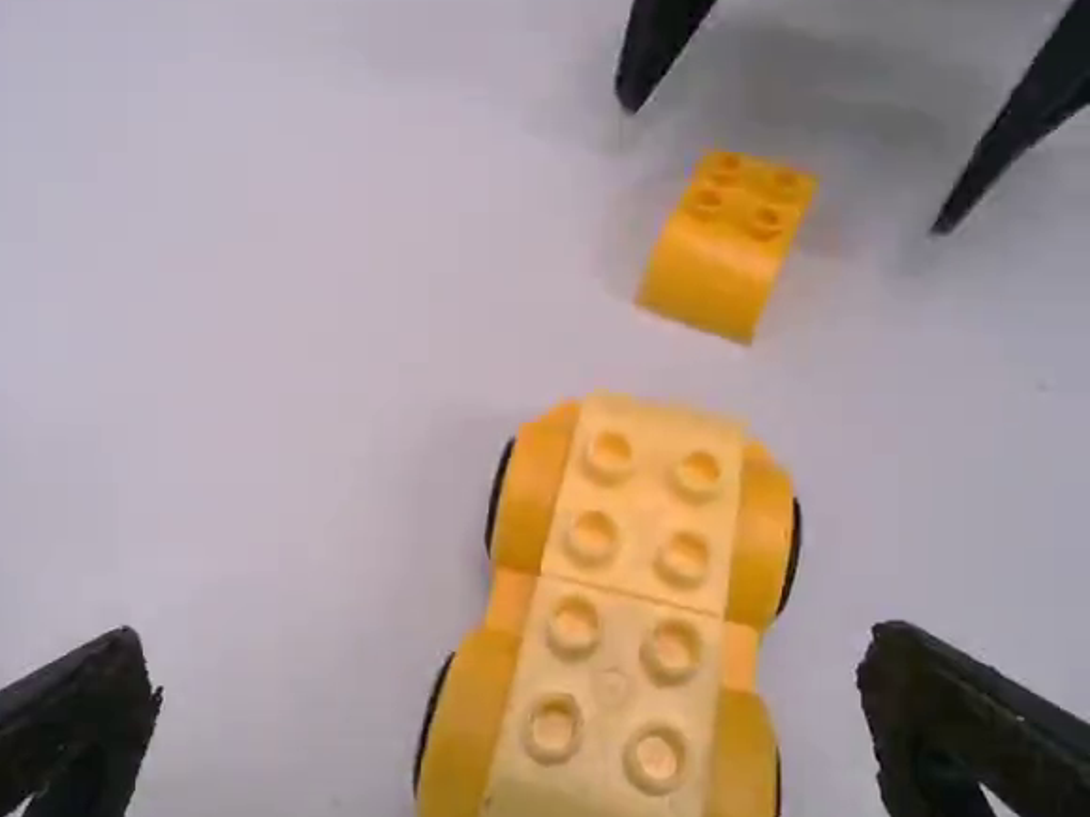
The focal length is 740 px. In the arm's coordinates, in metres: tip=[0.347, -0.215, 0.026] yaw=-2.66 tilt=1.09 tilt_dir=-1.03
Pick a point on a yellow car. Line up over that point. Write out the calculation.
Yellow car: pixel (621, 635)
Spot straight below the gripper: (524, 711)
Gap right in the image ≈ 0.016 m
Gap up in the image ≈ 0.012 m
Image right, in the arm's axes = (cos(yaw), sin(yaw)) = (cos(-2.66), sin(-2.66)) = (-0.886, -0.463)
Image up, in the arm's axes = (-sin(yaw), cos(yaw)) = (0.463, -0.886)
Move = gap right × image right + gap up × image up = 0.016 × (-0.886, -0.463) + 0.012 × (0.463, -0.886) = (-0.009, -0.018) m
Target = tip + move = (0.347, -0.215) + (-0.009, -0.018) = (0.338, -0.233) m
Length of the move = √((-0.009)² + (-0.018)²) = 0.02012 m
Already lined up (within 0.02 m)? 0.02012 ≥ 0.02, so no
